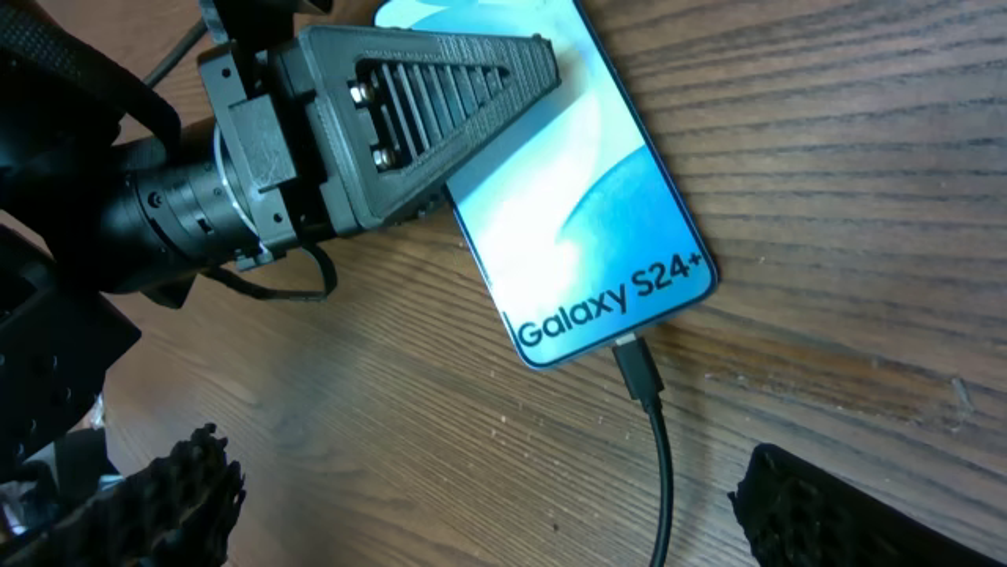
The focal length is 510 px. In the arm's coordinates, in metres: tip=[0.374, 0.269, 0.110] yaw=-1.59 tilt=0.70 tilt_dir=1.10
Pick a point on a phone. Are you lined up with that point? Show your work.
Phone: at (592, 257)
Where the gripper would land if it went straight down: (692, 341)
Error right in the picture: about -0.034 m
Error up in the picture: about 0.029 m
Picture right, in the arm's axes = (cos(yaw), sin(yaw)) = (cos(-1.59), sin(-1.59)) = (-0.019, -1.000)
Picture up, in the arm's axes = (-sin(yaw), cos(yaw)) = (1.000, -0.019)
Move = error right * picture right + error up * picture up = -0.034 * (-0.019, -1.000) + 0.029 * (1.000, -0.019) = (0.030, 0.033) m
Goal = tip + move = (0.374, 0.269) + (0.030, 0.033) = (0.404, 0.302) m
Length of the move = sqrt(0.030^2 + 0.033^2) = 0.045 m
Lined up (within 0.02 m)? 0.045 >= 0.02, so no
